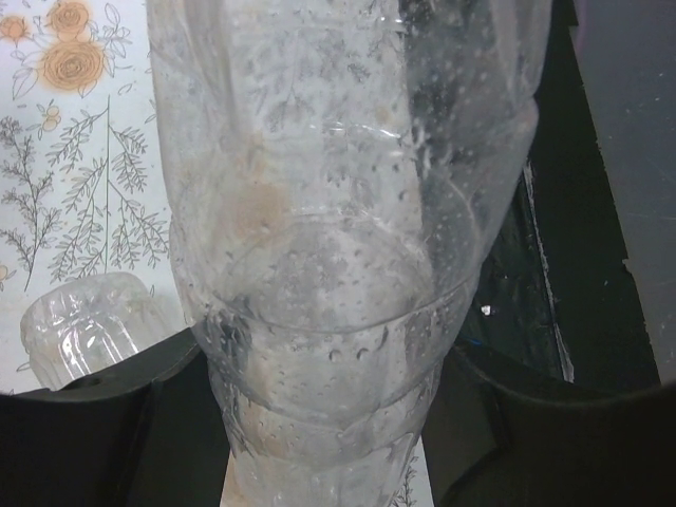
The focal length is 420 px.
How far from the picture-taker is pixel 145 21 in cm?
29.8

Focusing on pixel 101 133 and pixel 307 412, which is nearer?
pixel 307 412

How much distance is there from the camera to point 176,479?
0.085 metres

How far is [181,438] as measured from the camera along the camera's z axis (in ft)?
0.282

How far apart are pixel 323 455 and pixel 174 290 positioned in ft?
0.585

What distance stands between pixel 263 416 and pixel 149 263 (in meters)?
0.187

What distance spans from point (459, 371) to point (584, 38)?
32.8cm

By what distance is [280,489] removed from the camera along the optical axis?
0.109 metres

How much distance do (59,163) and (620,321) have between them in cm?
36.8

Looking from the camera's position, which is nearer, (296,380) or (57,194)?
(296,380)

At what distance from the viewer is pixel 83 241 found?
10.02 inches

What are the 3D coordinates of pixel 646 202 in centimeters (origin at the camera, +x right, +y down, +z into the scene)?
(20.9, -3.6, 27.0)

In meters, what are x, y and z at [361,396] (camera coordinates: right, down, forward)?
(0.007, 0.029, 0.087)

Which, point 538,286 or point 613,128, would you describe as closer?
point 538,286

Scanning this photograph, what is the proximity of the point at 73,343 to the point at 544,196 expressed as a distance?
11.02 inches

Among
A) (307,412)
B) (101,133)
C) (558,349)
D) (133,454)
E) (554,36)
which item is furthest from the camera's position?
(554,36)

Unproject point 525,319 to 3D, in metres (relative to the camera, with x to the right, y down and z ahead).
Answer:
(0.118, 0.038, 0.249)

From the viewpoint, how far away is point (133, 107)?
11.00 inches

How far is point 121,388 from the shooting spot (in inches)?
2.74

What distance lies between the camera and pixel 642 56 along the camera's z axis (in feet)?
0.986

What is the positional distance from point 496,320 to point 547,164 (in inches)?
4.44

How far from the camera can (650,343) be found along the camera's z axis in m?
0.246

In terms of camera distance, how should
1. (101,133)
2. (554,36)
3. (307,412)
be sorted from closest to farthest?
1. (307,412)
2. (101,133)
3. (554,36)
